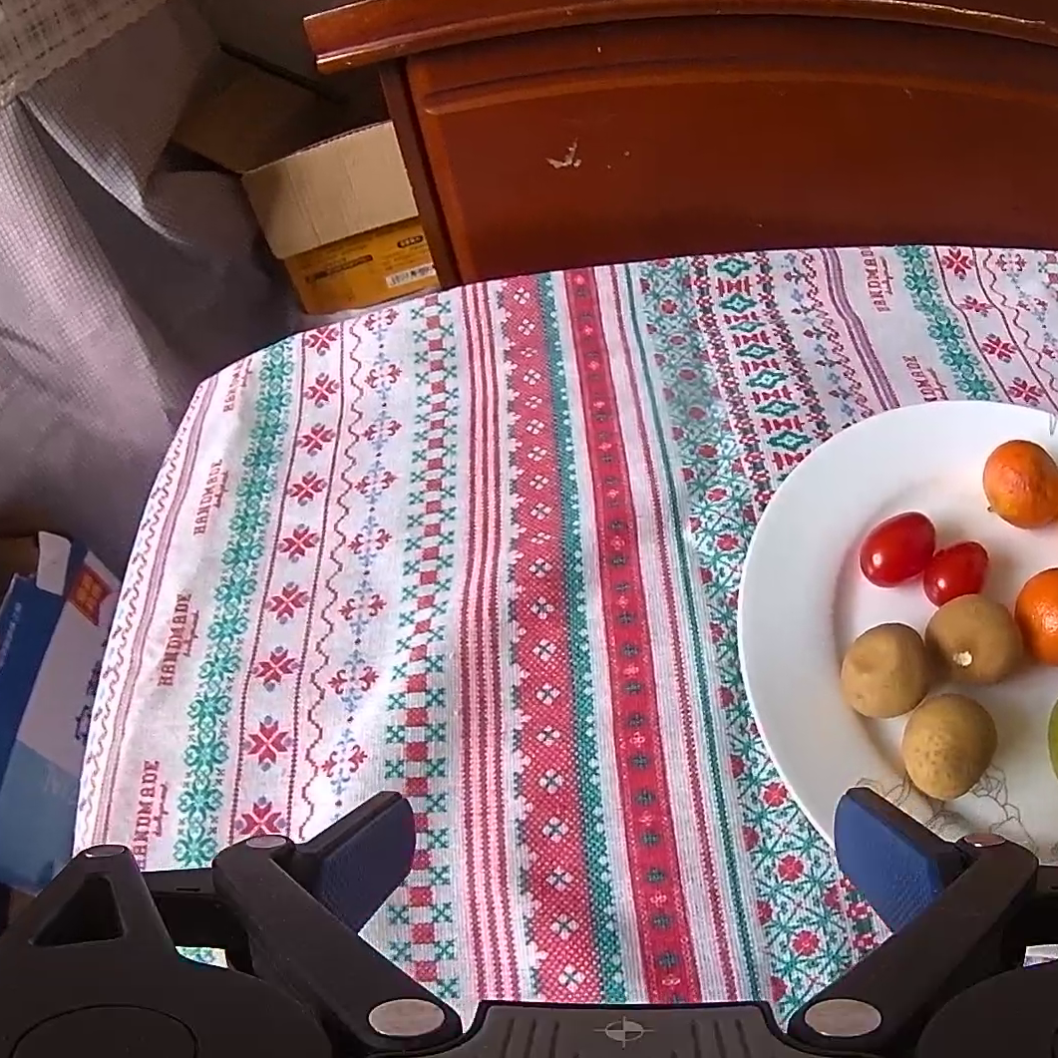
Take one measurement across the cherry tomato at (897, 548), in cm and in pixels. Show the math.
Real size ≈ 2.0 cm
Edges: (883, 521), (912, 578)
Size in the image = √((912 - 883)² + (578 - 521)²) = 64 px
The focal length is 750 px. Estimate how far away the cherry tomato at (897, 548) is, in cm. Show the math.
Distance from the camera = focal length × real size / size in the image = 750 × 2.0 / 64 = 23.4 cm
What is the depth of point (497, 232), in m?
0.316
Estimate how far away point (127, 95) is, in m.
0.290
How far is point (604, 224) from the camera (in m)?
0.315
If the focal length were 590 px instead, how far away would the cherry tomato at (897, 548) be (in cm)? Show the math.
Distance from the camera = focal length × real size / size in the image = 590 × 2.0 / 64 = 18.4 cm
